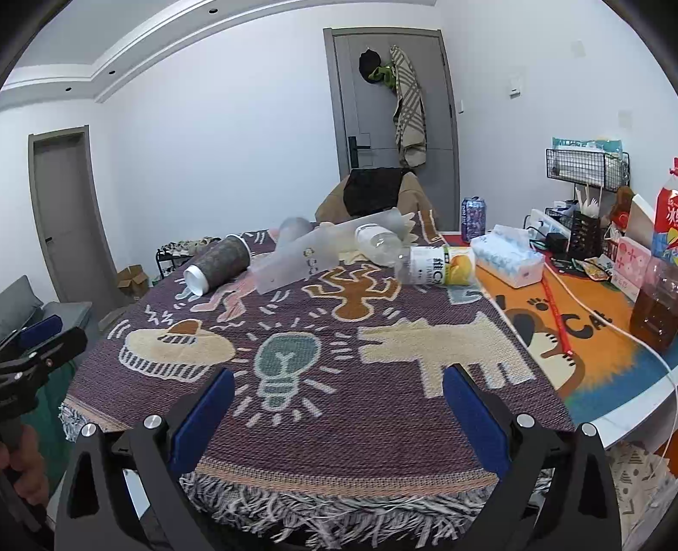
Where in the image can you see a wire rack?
[586,162]

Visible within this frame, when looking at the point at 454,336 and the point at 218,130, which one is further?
the point at 218,130

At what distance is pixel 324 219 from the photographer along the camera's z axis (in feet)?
4.222

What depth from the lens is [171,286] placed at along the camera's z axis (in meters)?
0.510

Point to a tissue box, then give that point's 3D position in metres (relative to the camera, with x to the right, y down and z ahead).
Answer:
(509, 259), at (0.298, -0.033, 0.392)

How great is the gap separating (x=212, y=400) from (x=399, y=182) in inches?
44.87

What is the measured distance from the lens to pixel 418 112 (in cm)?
149.4

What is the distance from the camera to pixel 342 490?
14.8 cm

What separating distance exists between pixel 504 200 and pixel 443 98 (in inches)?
38.73

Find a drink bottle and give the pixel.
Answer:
(657, 293)

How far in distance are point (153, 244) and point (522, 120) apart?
292.6cm

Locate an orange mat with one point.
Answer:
(595, 340)

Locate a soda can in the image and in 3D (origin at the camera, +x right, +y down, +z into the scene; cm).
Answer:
(473, 218), at (33.1, -14.5, 58.2)

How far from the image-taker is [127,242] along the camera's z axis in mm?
2066

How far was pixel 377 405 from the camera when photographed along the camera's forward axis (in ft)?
0.735

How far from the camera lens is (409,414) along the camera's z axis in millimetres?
209

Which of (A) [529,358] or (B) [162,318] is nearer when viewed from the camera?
(A) [529,358]

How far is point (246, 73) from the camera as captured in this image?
1492 millimetres

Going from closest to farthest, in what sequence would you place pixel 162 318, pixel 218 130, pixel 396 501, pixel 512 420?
pixel 512 420 → pixel 396 501 → pixel 162 318 → pixel 218 130

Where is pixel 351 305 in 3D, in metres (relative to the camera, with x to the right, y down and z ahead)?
(0.019, 0.046, 0.394)

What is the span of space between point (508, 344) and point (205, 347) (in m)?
0.392

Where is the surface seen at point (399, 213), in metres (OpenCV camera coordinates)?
(0.141, -0.146, 0.598)
